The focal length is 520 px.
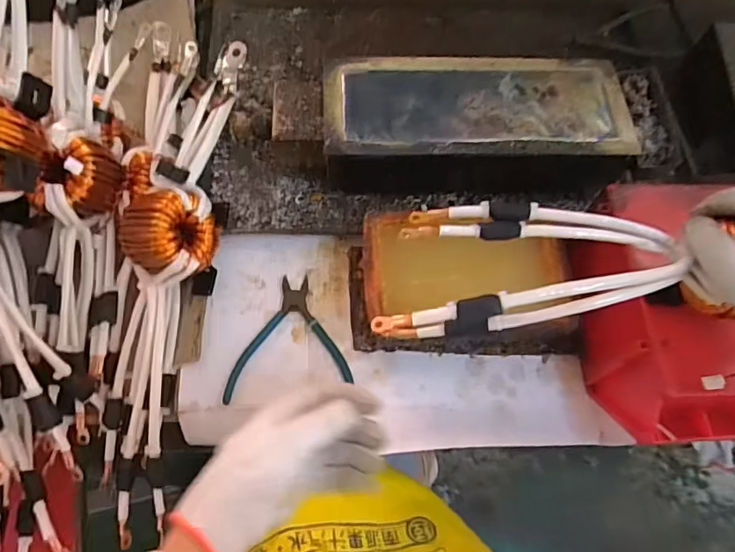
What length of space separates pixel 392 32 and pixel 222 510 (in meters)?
0.663

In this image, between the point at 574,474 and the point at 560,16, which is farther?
the point at 574,474

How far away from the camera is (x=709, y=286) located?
1.252 ft

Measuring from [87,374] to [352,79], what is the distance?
41.4 cm

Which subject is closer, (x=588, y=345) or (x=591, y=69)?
(x=588, y=345)

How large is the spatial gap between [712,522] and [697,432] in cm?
116.9

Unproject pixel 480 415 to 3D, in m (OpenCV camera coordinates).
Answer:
(0.110, 0.136, 0.504)

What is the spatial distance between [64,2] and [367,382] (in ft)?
1.562

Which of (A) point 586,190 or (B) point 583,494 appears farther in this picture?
(B) point 583,494

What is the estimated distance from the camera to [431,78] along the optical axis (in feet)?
1.928

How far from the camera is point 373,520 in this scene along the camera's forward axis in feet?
1.650

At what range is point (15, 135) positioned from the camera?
0.445m

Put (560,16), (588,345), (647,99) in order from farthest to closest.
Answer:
(560,16), (647,99), (588,345)

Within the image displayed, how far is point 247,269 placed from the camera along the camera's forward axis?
0.564m

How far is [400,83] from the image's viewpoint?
1.913ft

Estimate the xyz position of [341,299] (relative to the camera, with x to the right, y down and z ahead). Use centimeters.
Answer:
(-2.8, 2.5, 55.4)

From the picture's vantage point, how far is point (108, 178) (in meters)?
0.506

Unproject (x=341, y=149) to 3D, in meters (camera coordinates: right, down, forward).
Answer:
(-0.027, -0.132, 0.538)

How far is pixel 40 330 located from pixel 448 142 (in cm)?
46.0

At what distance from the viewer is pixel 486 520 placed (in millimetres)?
1233

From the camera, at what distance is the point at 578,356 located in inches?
21.16

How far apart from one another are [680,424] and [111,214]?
56.6 centimetres

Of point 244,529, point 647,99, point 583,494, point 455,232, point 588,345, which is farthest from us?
point 583,494
